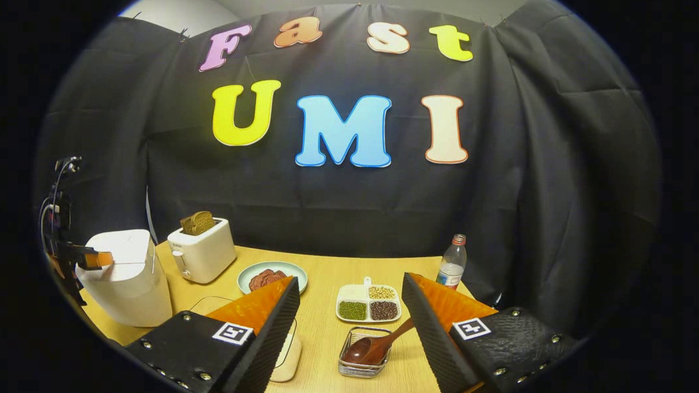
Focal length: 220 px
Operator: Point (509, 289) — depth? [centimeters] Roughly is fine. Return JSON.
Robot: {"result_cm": 54}
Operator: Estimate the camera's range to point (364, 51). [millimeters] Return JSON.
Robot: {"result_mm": 672}
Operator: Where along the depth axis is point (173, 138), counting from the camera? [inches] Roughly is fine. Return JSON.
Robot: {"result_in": 28}
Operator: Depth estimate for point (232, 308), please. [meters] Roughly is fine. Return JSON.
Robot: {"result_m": 0.09}
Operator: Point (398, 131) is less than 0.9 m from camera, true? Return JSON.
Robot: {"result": true}
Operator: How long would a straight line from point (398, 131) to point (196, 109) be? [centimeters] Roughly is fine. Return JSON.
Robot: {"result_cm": 89}
